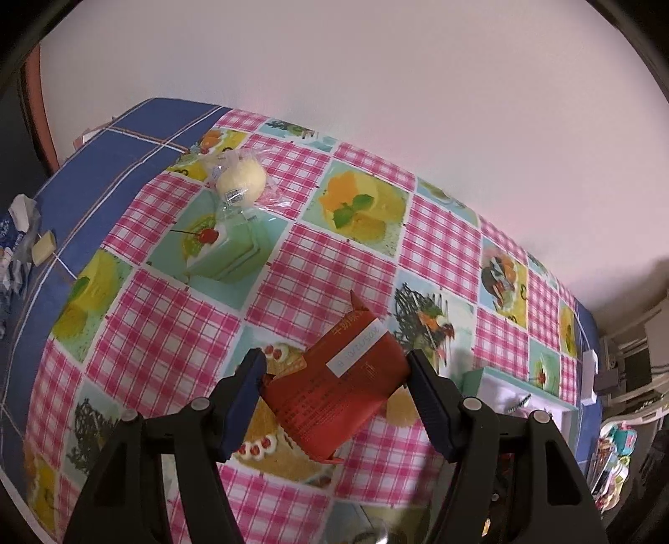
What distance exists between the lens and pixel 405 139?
317 millimetres

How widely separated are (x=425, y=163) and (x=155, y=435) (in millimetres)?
412

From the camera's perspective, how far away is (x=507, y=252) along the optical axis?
34.9cm

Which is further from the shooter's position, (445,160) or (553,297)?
(553,297)

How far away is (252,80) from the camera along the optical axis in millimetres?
296

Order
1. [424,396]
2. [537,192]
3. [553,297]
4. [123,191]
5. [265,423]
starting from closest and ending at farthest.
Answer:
1. [424,396]
2. [265,423]
3. [123,191]
4. [537,192]
5. [553,297]

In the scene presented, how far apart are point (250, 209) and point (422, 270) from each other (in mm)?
209

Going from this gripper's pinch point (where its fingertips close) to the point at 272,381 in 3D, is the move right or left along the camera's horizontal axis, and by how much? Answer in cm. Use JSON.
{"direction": "left", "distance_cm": 2.4}

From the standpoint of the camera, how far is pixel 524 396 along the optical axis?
24.6cm

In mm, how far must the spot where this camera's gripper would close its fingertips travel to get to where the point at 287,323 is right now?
102

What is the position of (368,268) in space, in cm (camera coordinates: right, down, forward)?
(3.8, -2.0, 27.3)

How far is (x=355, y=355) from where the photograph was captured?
10.6 cm

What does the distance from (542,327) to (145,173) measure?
646 mm

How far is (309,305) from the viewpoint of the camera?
23.8 centimetres

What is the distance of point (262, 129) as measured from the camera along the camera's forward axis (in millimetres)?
322

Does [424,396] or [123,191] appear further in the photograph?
[123,191]

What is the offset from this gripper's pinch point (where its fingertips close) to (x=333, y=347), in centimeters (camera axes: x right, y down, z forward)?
(0.1, -0.9, -2.4)

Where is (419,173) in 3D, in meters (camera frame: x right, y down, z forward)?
(0.133, -0.176, 0.353)

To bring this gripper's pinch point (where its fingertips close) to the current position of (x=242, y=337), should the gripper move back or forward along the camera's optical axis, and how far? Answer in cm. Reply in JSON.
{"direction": "forward", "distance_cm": 7.7}

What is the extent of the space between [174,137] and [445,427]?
453mm

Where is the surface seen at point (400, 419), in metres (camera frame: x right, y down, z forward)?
(0.063, 0.123, 0.212)

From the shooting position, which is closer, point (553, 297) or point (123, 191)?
point (123, 191)

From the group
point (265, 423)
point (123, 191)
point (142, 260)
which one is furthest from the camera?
point (123, 191)

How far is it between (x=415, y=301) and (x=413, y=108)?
0.849 ft

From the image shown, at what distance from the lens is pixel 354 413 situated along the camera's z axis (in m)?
0.094

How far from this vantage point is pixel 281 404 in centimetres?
9.2

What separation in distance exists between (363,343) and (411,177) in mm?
325
